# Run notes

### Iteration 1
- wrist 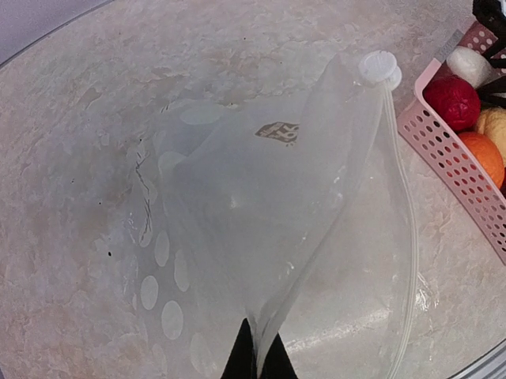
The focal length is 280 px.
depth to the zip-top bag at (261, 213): 0.290 m
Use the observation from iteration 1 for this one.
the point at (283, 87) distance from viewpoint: 0.317 m

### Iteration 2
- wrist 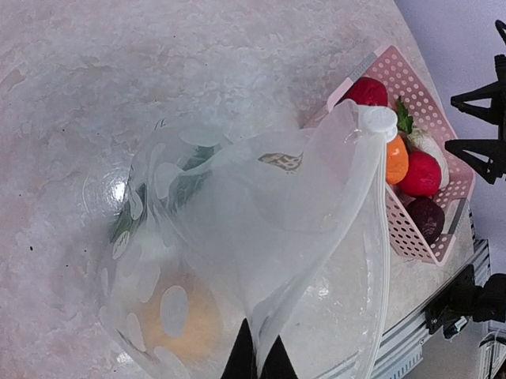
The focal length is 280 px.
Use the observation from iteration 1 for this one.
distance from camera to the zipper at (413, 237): 0.283 m

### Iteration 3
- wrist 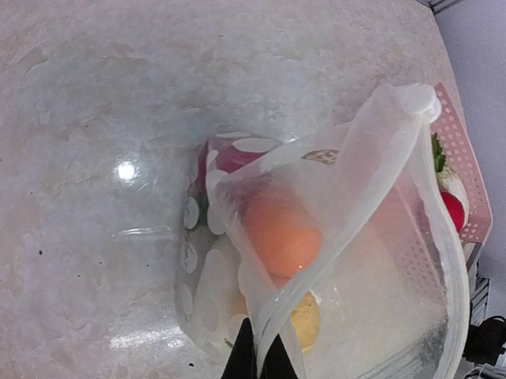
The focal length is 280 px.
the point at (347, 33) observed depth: 0.374 m
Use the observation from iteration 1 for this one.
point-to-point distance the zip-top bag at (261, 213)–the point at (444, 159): 0.213 m
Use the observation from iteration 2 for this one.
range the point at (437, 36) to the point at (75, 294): 0.859 m
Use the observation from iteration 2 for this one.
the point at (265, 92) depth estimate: 0.359 m
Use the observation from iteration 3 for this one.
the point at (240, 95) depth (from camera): 0.309 m
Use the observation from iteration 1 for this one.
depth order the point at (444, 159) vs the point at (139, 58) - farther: the point at (139, 58)
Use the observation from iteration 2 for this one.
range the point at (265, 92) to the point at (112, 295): 0.314 m
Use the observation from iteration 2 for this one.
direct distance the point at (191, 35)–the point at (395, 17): 0.487 m
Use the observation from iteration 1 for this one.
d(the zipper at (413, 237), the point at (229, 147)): 0.235 m
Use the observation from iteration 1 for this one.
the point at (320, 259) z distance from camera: 0.284 m
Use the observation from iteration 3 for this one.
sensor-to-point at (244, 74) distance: 0.311 m
